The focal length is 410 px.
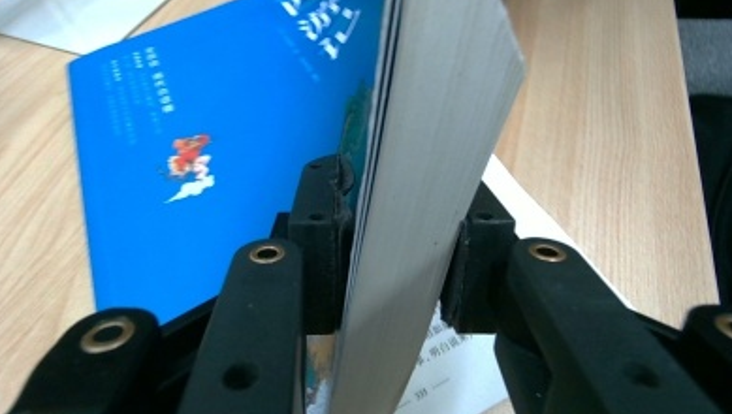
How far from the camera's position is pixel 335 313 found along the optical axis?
8.6 cm

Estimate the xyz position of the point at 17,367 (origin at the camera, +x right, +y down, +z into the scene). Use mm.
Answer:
(-137, 63, 157)

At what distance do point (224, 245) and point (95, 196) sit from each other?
0.073 metres

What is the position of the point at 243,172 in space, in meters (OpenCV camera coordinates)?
(-0.050, -0.014, 0.166)

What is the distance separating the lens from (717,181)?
0.880 feet

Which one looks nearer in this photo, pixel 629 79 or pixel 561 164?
pixel 561 164

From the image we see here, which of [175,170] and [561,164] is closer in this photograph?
[175,170]

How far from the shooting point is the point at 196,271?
0.152m

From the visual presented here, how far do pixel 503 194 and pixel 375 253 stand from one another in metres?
0.133

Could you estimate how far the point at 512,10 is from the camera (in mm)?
273

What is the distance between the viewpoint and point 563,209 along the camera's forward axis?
0.613 feet

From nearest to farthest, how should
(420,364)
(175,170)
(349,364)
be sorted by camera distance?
(349,364) → (420,364) → (175,170)

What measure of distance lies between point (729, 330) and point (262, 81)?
0.178 m

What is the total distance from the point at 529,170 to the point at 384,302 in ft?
0.477

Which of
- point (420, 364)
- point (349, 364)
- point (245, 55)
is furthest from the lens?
point (245, 55)

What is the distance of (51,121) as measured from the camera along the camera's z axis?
0.233 meters

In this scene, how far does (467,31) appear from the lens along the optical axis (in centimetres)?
6.1

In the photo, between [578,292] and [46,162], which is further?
[46,162]

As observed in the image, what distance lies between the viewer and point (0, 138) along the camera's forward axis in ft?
0.746

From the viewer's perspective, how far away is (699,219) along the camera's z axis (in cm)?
18.1

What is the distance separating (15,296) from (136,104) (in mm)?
101

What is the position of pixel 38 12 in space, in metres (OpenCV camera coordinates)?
(-0.246, -0.146, 0.297)

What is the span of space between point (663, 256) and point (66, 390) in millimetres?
202
